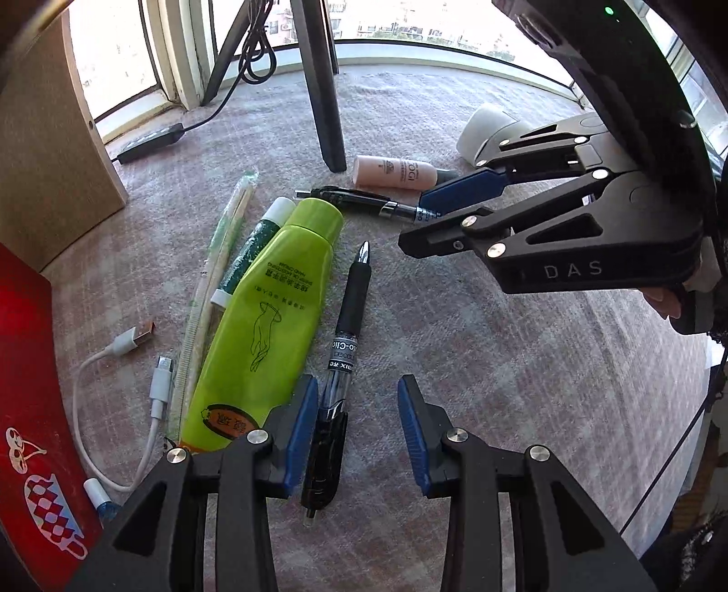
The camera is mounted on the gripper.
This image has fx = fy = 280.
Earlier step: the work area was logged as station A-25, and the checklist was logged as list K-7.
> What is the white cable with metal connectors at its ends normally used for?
Charging devices or transferring data
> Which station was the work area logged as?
Station A-25
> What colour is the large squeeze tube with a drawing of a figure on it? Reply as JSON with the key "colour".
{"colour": "green"}
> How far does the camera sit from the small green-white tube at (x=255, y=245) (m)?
The depth is 0.130 meters.
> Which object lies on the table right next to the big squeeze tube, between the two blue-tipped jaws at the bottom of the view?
A black click pen lies next to the big squeeze tube.
